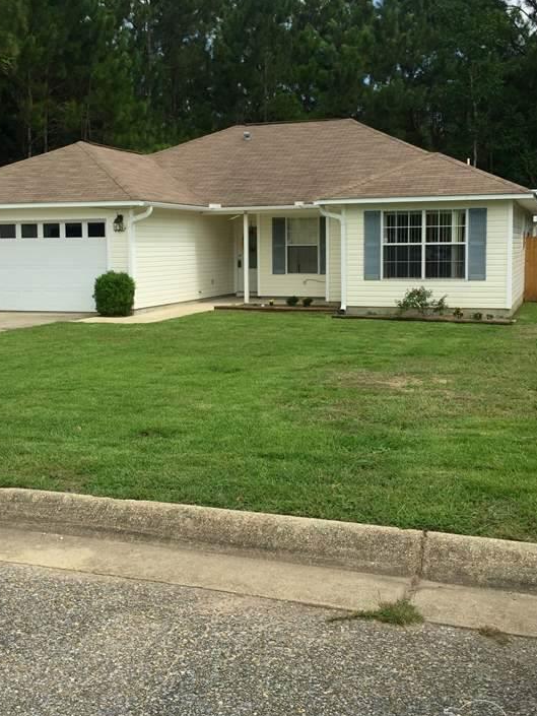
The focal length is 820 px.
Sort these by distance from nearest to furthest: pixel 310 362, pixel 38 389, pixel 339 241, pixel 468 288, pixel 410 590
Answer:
pixel 410 590, pixel 38 389, pixel 310 362, pixel 468 288, pixel 339 241

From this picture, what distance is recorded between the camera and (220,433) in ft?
21.5

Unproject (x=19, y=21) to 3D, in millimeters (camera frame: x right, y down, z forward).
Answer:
(-8020, -10833, 26012)

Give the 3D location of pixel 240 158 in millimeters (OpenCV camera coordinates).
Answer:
(-801, -5605, 23004)

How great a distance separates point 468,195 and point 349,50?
18.9 metres

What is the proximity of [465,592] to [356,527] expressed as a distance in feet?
2.28

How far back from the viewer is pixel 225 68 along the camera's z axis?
35.3m

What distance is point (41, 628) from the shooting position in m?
3.71

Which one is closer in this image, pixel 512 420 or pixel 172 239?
pixel 512 420

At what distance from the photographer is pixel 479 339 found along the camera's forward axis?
12.7 m

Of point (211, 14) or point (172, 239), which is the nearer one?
point (172, 239)

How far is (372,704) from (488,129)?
33.1m

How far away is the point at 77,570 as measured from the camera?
4.36m

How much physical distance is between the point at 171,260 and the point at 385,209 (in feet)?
18.1

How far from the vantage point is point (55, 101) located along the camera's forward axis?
2954 centimetres

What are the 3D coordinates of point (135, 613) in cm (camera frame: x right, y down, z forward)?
(-62, 118, 385)

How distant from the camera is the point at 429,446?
20.1 ft

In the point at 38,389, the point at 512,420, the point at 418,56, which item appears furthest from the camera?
the point at 418,56

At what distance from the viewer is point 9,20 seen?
25592 mm

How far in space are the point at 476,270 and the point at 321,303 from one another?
4303 mm

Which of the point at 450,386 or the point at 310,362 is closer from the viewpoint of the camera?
the point at 450,386

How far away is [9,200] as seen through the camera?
18.4m

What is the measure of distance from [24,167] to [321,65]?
1721 cm
